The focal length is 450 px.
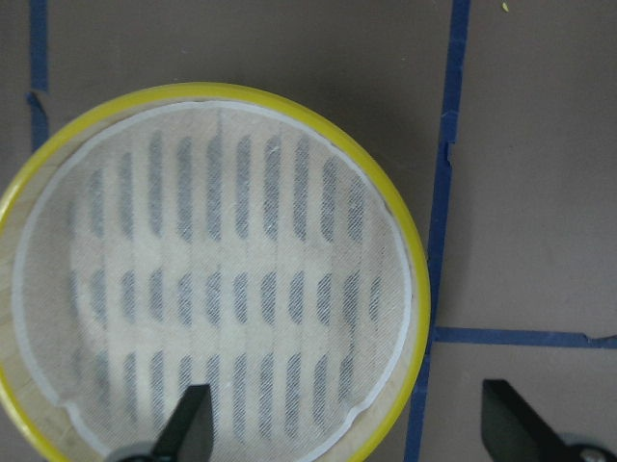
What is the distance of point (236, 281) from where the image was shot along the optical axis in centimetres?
24.7

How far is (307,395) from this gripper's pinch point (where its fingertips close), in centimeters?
10.2

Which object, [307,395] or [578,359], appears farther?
[578,359]

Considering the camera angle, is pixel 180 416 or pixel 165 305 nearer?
pixel 180 416

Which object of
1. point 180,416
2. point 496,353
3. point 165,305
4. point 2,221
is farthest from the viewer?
point 496,353

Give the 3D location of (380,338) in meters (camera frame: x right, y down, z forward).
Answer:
(0.039, 0.059, 0.249)

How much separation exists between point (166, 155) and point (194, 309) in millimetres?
85

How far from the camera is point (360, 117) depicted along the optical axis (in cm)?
26.0

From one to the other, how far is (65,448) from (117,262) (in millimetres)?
101

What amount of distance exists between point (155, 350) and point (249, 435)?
0.073m

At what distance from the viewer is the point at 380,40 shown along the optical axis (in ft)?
0.832

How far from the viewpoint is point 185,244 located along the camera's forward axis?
24.3 centimetres

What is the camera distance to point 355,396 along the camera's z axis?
25.3 centimetres

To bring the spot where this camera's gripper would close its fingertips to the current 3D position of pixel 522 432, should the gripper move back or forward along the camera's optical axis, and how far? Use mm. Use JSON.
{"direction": "back", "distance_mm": 42}

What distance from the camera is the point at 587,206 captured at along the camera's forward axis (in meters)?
0.270

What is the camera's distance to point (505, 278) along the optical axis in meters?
0.276

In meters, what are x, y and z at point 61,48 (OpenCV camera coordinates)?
(-0.140, -0.104, 0.252)

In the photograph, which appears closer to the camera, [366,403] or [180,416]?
[180,416]

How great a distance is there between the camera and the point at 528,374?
287mm

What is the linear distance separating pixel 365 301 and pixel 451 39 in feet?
0.512

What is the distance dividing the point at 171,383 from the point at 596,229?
0.883ft

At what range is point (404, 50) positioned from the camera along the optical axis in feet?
0.835

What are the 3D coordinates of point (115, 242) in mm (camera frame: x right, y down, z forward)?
(-105, 5, 242)

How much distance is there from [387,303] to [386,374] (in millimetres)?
40

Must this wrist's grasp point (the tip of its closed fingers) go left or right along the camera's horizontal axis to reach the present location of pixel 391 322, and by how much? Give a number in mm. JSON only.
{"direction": "right", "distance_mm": 33}

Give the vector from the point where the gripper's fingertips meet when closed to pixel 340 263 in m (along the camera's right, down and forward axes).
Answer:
(0.005, -0.041, 0.085)

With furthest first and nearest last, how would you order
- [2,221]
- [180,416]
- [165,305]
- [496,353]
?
[496,353]
[165,305]
[2,221]
[180,416]
